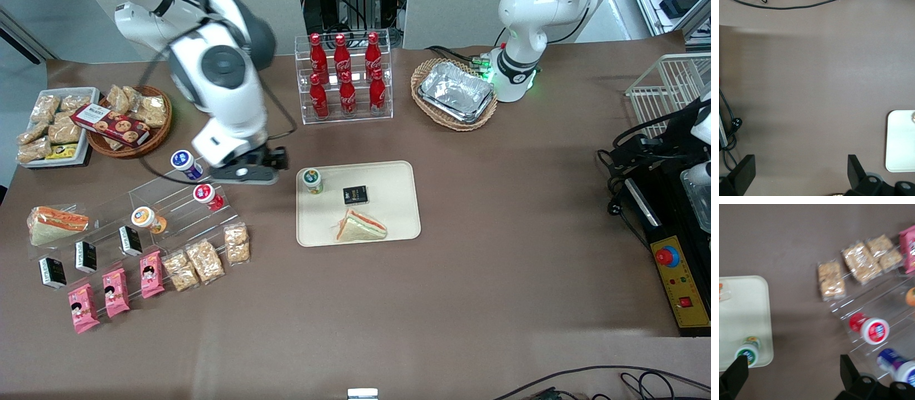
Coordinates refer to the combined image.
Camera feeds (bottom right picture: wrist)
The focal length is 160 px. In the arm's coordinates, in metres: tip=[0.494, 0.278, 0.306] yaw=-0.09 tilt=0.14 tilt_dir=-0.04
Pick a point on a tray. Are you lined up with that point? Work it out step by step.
Tray: pixel (734, 310)
Going straight down, the gripper lands at: (787, 307)
Gap right in the image ≈ -0.148 m
Gap up in the image ≈ -0.001 m
Image right, in the arm's axes = (cos(yaw), sin(yaw)) = (cos(-0.09), sin(-0.09)) = (0.996, -0.090)
Image up, in the arm's axes = (-sin(yaw), cos(yaw)) = (0.090, 0.996)
Move = gap right × image right + gap up × image up = -0.148 × (0.996, -0.090) + (-0.001) × (0.090, 0.996) = (-0.147, 0.012) m
Target = tip + move = (0.494, 0.278) + (-0.147, 0.012) = (0.347, 0.290) m
Distance to move = √((-0.147)² + 0.012²) = 0.147 m
Lined up (within 0.02 m)? 0.147 ≥ 0.02, so no
